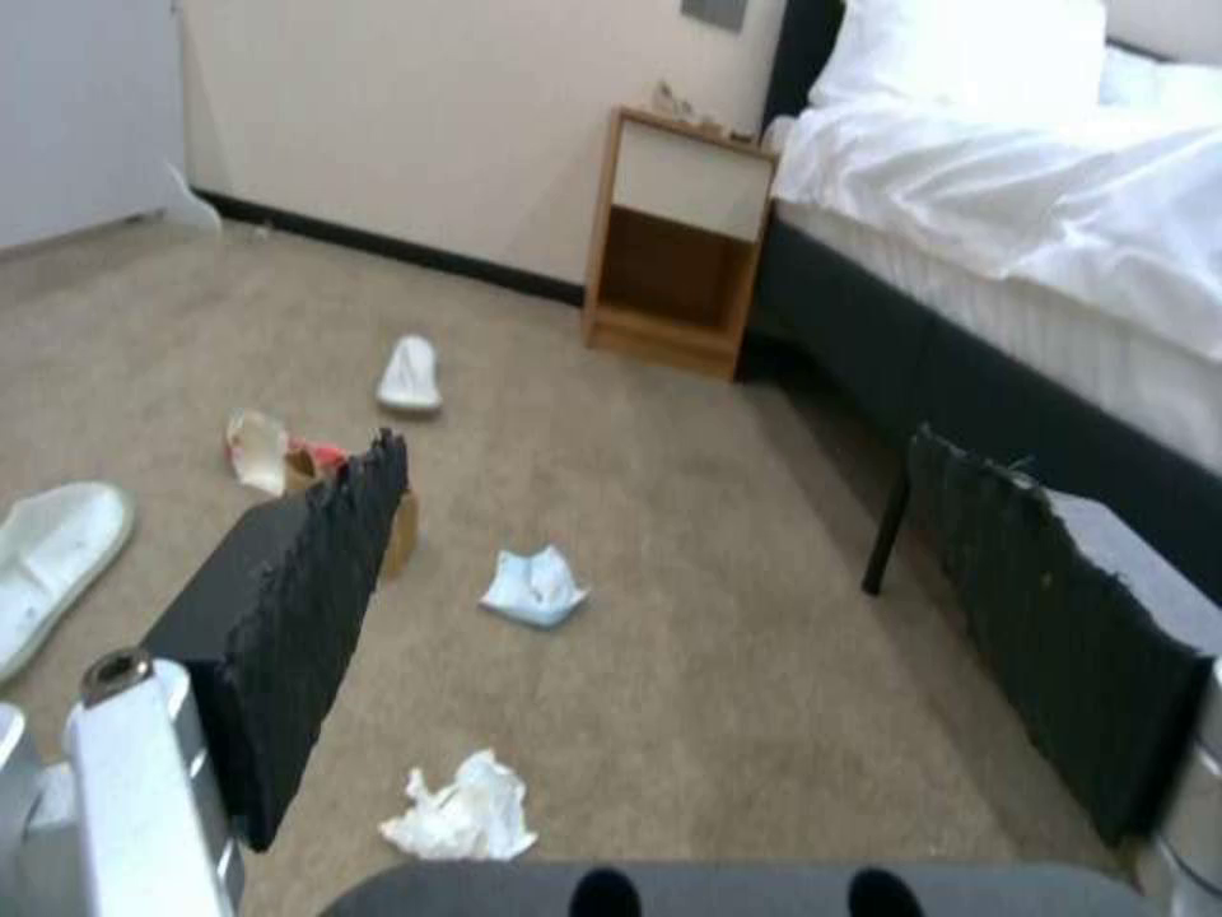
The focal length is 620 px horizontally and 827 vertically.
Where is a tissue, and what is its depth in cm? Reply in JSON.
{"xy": [465, 808], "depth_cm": 51.7}
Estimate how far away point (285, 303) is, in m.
1.341
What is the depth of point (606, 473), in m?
1.082
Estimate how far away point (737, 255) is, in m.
1.583
